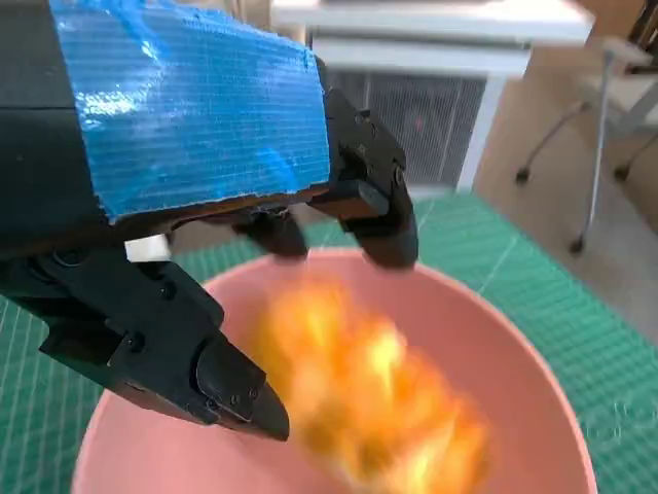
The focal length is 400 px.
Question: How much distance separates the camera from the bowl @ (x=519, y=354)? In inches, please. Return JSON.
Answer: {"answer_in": 7.7}

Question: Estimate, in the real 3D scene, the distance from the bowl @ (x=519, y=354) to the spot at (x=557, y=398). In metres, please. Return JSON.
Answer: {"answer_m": 0.027}

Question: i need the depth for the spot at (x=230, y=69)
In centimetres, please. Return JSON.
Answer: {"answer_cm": 6.5}

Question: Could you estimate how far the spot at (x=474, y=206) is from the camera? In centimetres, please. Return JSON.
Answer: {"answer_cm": 44.2}

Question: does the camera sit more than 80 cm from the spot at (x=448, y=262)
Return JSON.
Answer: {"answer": false}

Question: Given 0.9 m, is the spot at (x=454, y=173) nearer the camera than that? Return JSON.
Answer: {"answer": false}

